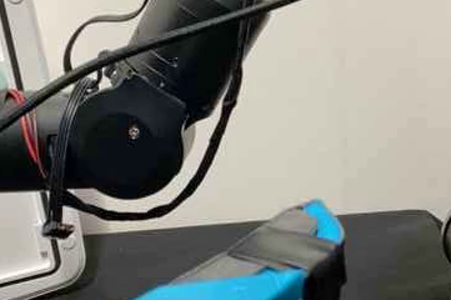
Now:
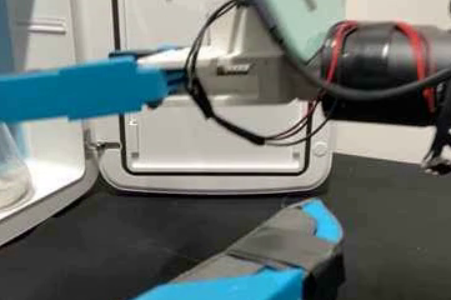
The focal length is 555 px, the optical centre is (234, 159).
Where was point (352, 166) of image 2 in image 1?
[122, 245]
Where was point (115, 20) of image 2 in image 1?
out of view
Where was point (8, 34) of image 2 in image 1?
out of view
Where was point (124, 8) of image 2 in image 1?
out of view
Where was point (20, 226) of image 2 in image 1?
out of view
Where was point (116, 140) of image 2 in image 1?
out of view
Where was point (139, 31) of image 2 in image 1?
out of view
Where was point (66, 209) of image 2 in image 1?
out of view
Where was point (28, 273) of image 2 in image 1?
out of view
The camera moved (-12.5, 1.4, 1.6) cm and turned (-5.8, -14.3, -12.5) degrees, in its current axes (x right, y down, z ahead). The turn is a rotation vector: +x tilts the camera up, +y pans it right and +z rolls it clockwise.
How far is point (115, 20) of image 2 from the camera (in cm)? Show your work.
In image 1: out of view, so can't triangulate
Estimated depth ~ 55.5 cm
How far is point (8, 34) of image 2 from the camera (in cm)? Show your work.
In image 1: out of view, so can't triangulate
Estimated depth ~ 57.2 cm
